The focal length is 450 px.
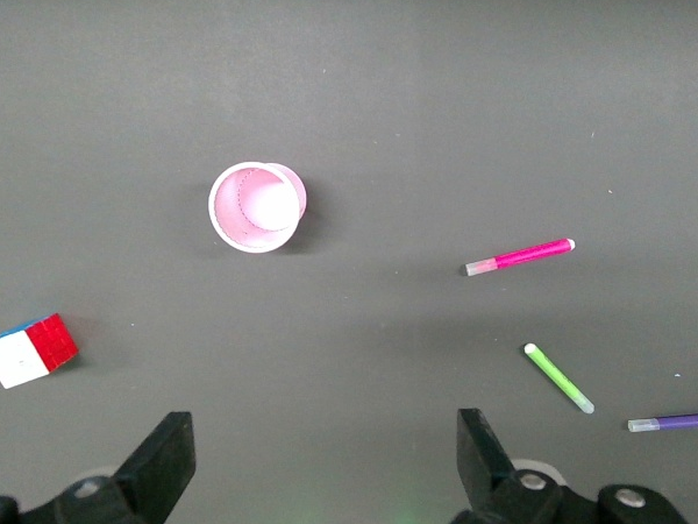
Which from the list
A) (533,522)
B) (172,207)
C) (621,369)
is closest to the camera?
(533,522)

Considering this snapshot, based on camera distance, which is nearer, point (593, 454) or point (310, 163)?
point (310, 163)

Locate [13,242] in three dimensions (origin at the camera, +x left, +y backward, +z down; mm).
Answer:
(415, -560, -24)

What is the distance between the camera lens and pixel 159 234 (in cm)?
55.5

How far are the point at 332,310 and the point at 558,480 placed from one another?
41.1cm

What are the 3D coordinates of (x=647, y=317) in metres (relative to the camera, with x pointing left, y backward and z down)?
(-0.384, -0.569, 0.071)

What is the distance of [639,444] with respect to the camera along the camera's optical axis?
0.613 metres

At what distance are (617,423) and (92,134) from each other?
2.518 feet

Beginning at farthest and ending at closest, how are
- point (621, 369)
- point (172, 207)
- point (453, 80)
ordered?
point (621, 369) → point (172, 207) → point (453, 80)

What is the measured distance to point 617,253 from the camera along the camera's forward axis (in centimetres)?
55.0

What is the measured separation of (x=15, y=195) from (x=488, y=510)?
0.640m

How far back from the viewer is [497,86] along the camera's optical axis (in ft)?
1.662

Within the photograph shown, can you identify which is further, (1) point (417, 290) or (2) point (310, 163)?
(1) point (417, 290)

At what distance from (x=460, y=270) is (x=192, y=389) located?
387 mm

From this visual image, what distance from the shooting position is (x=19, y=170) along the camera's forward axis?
0.539m

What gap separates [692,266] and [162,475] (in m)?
0.646

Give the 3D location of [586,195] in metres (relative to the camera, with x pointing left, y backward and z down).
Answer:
(-0.285, -0.533, -0.080)

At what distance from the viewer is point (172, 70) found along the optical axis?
509mm

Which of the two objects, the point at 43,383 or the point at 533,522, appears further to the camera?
the point at 43,383

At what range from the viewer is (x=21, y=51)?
1.666 feet

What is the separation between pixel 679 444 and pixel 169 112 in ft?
2.616

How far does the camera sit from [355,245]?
55.4cm

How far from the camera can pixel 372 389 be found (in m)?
0.600
